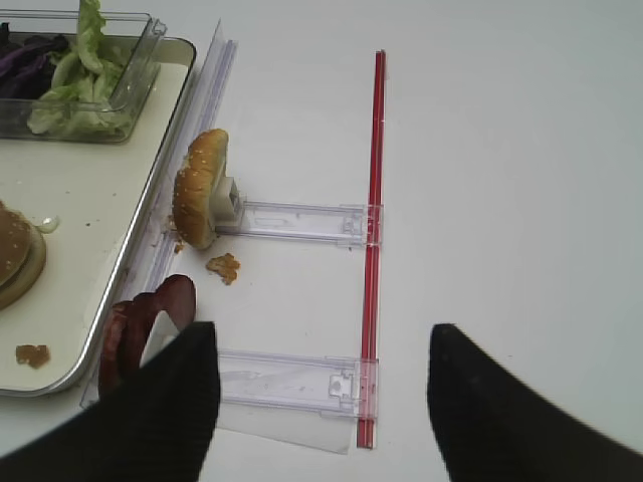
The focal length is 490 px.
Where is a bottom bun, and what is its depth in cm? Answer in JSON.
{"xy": [23, 280], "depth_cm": 36.1}
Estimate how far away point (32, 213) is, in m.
0.408
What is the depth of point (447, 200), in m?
0.414
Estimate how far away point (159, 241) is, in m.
0.395
